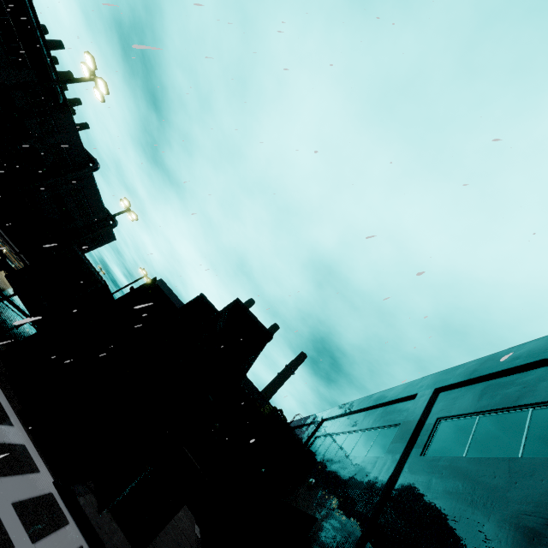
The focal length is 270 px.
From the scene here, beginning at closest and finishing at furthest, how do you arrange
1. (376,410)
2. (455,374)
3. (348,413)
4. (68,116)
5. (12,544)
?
(12,544) → (455,374) → (376,410) → (348,413) → (68,116)

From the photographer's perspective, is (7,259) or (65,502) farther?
(7,259)

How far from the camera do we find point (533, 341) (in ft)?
26.0

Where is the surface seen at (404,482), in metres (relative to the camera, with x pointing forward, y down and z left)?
(7.94, 6.04, -3.78)

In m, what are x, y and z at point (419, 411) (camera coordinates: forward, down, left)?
(9.81, 4.92, -5.23)

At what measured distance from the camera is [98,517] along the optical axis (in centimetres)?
728

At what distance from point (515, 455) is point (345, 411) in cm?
1125

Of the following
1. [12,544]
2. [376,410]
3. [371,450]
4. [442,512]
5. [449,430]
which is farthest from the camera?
[376,410]

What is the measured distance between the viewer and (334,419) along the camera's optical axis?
17609 millimetres

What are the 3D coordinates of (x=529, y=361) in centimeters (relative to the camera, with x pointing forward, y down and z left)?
(739, 237, -689)

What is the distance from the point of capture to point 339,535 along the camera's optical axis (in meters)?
8.40

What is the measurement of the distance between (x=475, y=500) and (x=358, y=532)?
11.4 ft

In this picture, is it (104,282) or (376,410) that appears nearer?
(104,282)

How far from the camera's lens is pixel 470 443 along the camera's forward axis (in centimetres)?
731

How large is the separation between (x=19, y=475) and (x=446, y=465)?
33.4 ft

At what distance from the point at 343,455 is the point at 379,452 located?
2.95 meters

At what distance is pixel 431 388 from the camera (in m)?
10.4

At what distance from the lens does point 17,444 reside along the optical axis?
6.72m

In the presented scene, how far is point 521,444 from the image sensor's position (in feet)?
20.1

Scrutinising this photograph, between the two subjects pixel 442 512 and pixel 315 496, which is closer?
pixel 442 512

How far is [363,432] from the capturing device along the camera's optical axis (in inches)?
513

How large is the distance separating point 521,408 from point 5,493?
11.4 metres

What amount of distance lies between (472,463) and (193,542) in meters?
17.2
